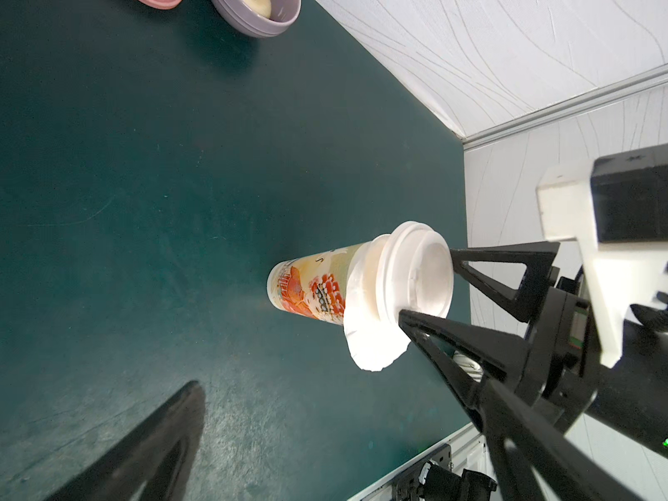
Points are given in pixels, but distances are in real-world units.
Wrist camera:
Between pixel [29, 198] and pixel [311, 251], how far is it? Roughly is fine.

About 27 centimeters.

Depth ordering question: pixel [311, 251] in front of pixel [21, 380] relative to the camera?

No.

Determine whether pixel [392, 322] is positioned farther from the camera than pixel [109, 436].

No.

